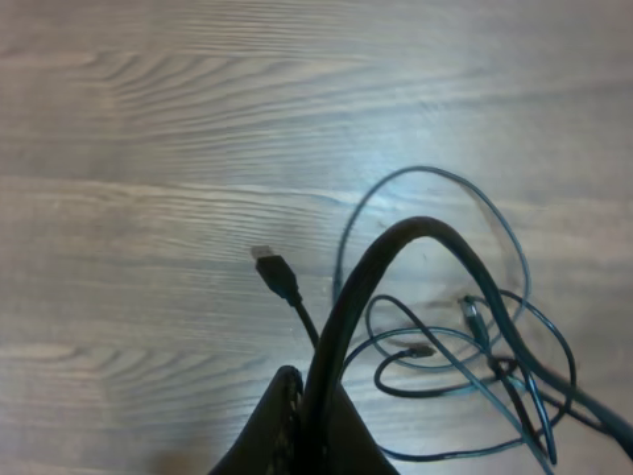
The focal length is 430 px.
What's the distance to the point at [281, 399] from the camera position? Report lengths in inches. Its depth is about 3.0 in.
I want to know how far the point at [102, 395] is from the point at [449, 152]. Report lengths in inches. Looks like 16.1 in.
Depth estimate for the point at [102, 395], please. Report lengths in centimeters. That's 41.5 cm.
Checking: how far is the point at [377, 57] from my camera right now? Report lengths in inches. Its depth is about 15.8 in.
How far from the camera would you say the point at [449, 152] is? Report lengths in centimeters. I'd say 40.4 cm.
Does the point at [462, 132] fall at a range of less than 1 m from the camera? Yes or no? Yes.
